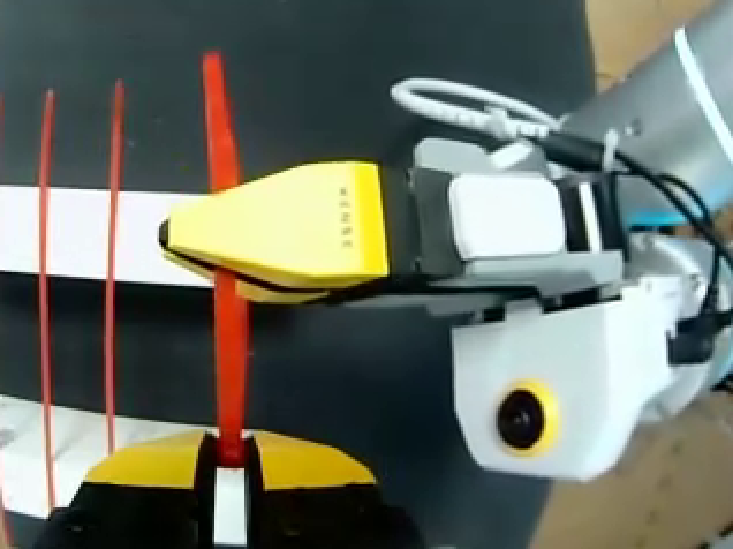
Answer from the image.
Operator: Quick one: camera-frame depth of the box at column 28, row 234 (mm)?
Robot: I'd estimate 276 mm.
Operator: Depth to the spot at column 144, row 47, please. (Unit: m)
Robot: Approximately 0.376 m.
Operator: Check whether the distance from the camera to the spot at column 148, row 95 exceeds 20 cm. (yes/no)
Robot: yes
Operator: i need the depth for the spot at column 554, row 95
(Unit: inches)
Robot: The camera is 20.3 in from the spot at column 554, row 95.
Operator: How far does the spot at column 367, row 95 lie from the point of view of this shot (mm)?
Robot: 447 mm or so.
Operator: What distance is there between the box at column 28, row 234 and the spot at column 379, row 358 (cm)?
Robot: Somewhere around 34.0 cm.
